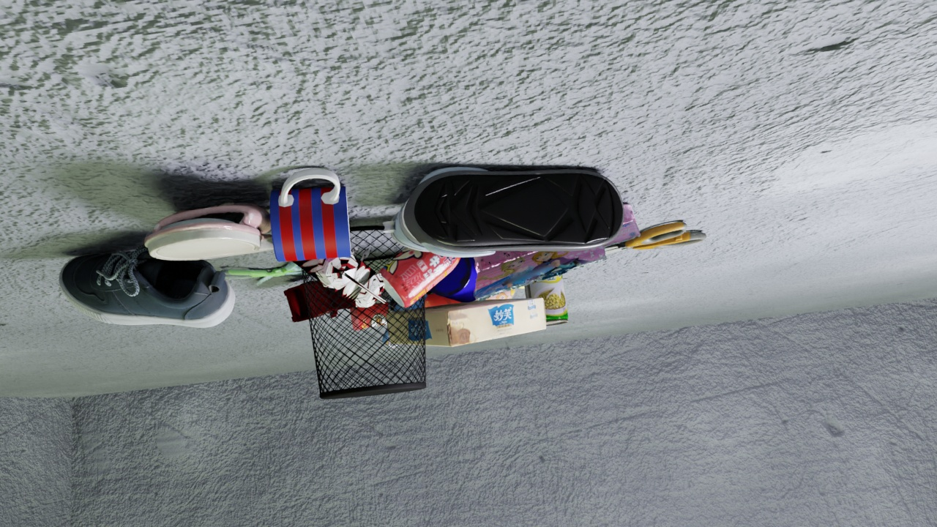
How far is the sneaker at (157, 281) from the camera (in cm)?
81.2
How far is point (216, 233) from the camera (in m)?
0.696
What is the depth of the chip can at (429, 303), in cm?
120.9
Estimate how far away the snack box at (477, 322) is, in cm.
106.8
